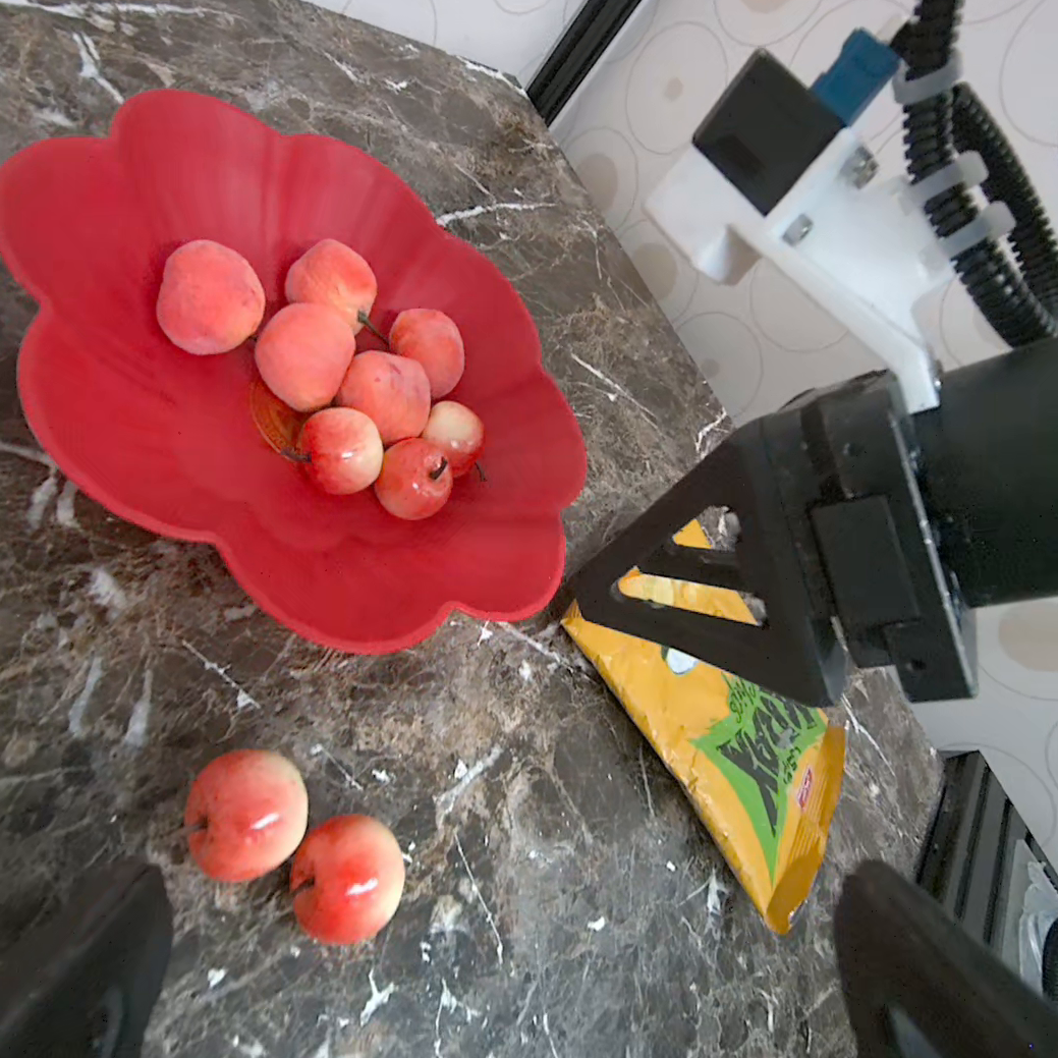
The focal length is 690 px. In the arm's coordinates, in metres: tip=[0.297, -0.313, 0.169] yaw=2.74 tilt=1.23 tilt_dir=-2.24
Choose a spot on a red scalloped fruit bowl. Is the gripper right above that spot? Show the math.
Red scalloped fruit bowl: pixel (123, 408)
Going straight down, the gripper lands at: (175, 997)
Gap right in the picture ≈ -0.071 m
Gap up in the picture ≈ 0.163 m
Picture right, in the arm's axes = (cos(yaw), sin(yaw)) = (cos(2.74), sin(2.74)) = (-0.920, 0.391)
Picture up, in the arm's axes = (-sin(yaw), cos(yaw)) = (-0.391, -0.920)
Move = gap right · picture right + gap up · picture up = -0.071 · (-0.920, 0.391) + 0.163 · (-0.391, -0.920) = (0.002, -0.178) m
Goal = tip + move = (0.297, -0.313) + (0.002, -0.178) = (0.299, -0.491) m
Distance to move = √(0.002² + (-0.178)²) = 0.178 m
Lined up (within 0.02 m)? 0.178 ≥ 0.02, so no
